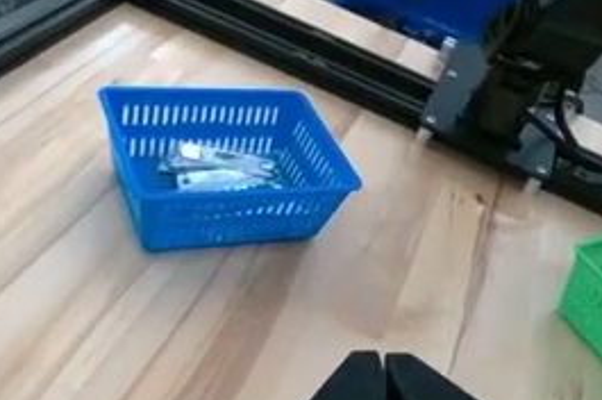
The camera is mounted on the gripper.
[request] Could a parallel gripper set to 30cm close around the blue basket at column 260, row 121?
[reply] Yep
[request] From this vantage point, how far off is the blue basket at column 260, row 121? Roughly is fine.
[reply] ~55cm
